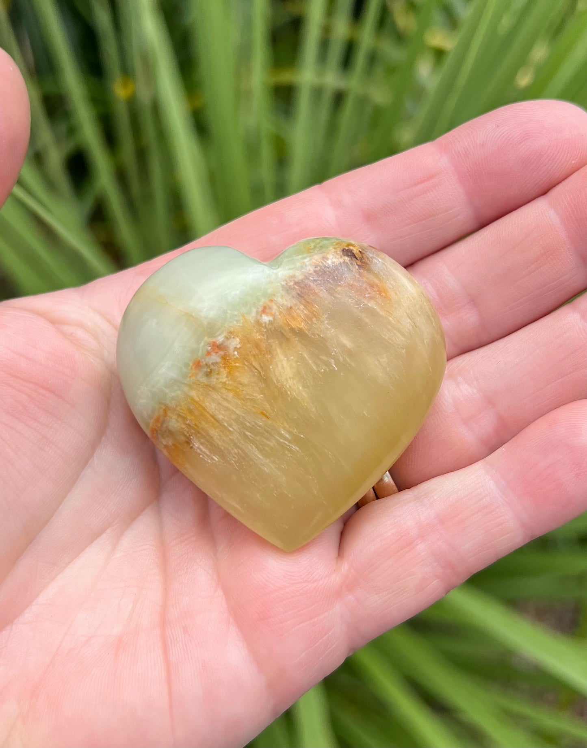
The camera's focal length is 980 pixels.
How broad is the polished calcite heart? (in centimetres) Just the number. 5.9
